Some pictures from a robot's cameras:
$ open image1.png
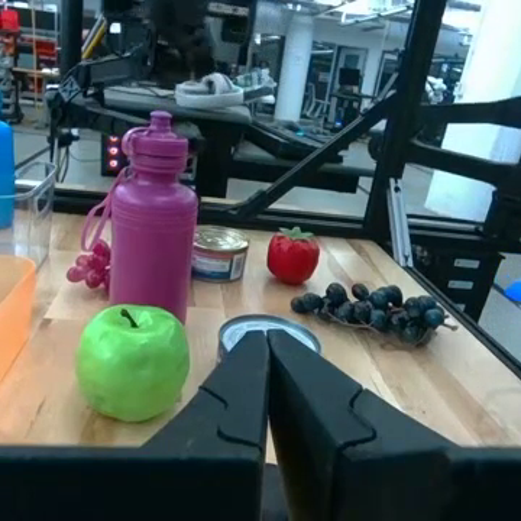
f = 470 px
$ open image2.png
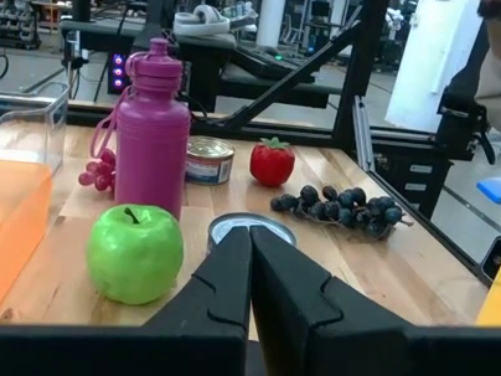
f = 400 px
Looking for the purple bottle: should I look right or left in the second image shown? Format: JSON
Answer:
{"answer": "left"}
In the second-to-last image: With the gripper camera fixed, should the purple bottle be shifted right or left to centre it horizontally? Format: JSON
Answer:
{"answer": "right"}
